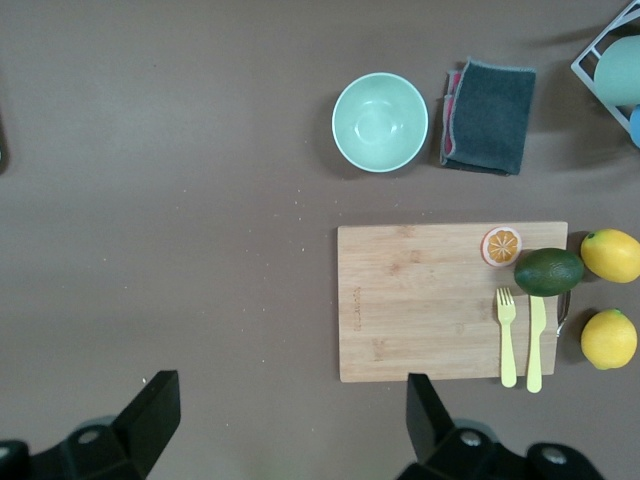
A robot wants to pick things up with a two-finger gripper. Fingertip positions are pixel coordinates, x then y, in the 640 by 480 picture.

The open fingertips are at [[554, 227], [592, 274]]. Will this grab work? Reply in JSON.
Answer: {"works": false, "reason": "slips"}

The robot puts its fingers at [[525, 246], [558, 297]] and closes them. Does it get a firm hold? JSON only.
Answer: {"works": true}

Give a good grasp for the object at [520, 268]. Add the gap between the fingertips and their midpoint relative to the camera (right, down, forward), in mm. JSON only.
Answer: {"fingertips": [[521, 292], [571, 246]], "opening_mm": 89, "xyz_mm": [303, 39, 520]}

